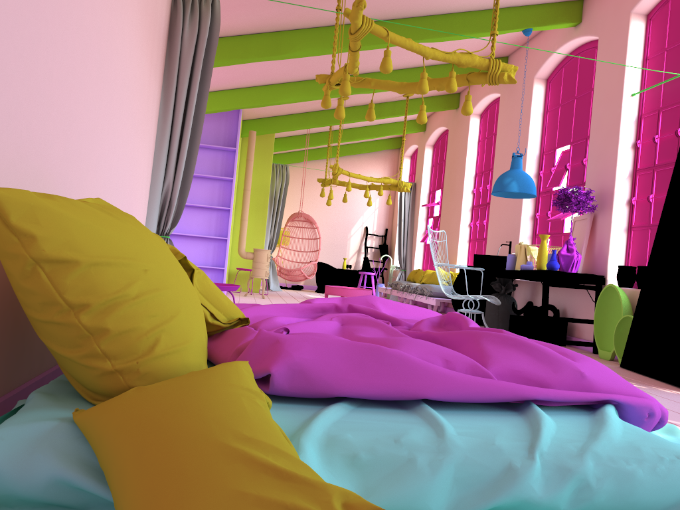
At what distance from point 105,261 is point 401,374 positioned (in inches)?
36.1

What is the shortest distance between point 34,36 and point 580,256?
562 cm

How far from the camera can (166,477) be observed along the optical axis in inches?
44.3

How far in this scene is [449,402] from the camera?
6.55ft

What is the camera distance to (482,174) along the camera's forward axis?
33.5 feet

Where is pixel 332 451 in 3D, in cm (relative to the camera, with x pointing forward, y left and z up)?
(151, 2, -49)

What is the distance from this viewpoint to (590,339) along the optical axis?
20.7ft

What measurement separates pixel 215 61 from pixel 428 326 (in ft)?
15.9

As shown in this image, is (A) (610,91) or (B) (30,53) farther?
(A) (610,91)

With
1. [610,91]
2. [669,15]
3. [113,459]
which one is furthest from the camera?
[610,91]

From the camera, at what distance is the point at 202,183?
935 centimetres

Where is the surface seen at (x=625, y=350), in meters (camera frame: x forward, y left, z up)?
(5.16, -2.50, -0.78)

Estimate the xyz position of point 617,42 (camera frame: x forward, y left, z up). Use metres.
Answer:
(6.32, -2.98, 2.36)

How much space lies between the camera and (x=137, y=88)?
370 cm

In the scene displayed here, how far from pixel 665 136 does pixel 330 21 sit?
364 centimetres

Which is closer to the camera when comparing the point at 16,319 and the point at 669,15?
the point at 16,319

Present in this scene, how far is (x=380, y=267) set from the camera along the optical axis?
49.8 feet

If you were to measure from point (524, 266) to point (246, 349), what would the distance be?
5.52 m

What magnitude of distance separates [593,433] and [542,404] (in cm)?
27

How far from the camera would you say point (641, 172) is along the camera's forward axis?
19.9ft

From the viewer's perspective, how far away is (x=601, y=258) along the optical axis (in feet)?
20.5

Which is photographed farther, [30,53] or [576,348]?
[576,348]

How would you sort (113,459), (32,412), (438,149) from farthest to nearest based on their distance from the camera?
(438,149)
(32,412)
(113,459)
